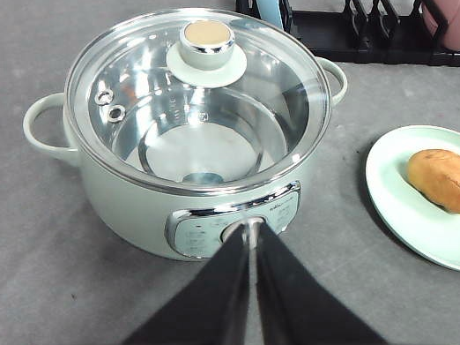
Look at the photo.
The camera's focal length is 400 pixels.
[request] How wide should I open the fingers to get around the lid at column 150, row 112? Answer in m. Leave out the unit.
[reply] 0.24
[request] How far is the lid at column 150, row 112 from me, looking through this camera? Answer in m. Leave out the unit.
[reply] 0.45
